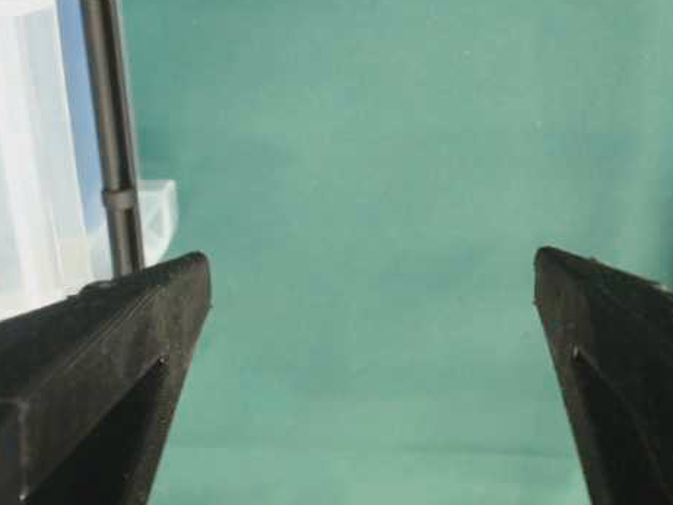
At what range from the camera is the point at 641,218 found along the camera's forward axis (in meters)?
0.372

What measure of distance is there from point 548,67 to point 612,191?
0.056m

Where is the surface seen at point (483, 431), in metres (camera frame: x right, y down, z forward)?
(0.064, 0.078, 0.413)

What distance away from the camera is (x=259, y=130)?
36.7 centimetres

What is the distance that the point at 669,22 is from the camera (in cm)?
34.4

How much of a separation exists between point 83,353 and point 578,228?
302 mm

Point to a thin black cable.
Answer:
(104, 81)

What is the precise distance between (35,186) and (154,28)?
16.2 centimetres

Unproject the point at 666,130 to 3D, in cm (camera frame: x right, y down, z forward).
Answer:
(12.6, -4.7, 35.9)

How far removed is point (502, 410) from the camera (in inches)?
16.11

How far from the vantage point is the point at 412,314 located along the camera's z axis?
15.52 inches

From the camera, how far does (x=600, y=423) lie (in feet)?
0.425

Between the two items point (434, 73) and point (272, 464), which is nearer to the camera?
point (434, 73)

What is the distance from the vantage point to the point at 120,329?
0.369 feet

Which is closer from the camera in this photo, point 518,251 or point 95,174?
point 95,174

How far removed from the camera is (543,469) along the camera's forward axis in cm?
41.9

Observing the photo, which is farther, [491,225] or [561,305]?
[491,225]

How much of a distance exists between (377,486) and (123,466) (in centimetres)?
31.2
